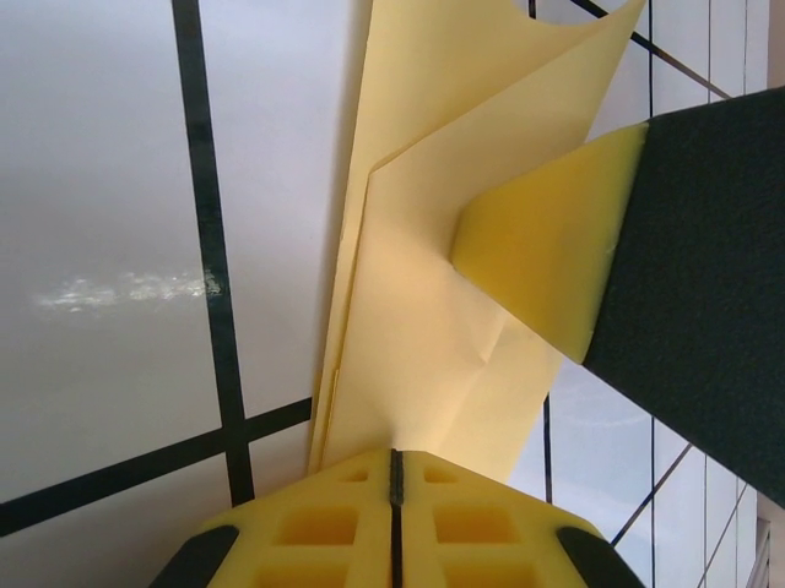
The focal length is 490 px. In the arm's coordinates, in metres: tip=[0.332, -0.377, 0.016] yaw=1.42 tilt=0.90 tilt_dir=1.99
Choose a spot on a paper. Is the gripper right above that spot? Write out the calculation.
Paper: pixel (478, 92)
Going straight down, the gripper lands at: (374, 465)
Gap right in the picture ≈ 0.031 m
Gap up in the picture ≈ 0.083 m
Picture right, in the arm's axes = (cos(yaw), sin(yaw)) = (cos(1.42), sin(1.42)) = (0.150, 0.989)
Picture up, in the arm's axes = (-sin(yaw), cos(yaw)) = (-0.989, 0.150)
Move = gap right × picture right + gap up × picture up = 0.031 × (0.150, 0.989) + 0.083 × (-0.989, 0.150) = (-0.077, 0.043) m
New position = tip + move = (0.332, -0.377) + (-0.077, 0.043) = (0.255, -0.334) m
Distance to move = √((-0.077)² + 0.043²) = 0.088 m
Lined up (within 0.02 m)? 0.088 ≥ 0.02, so no
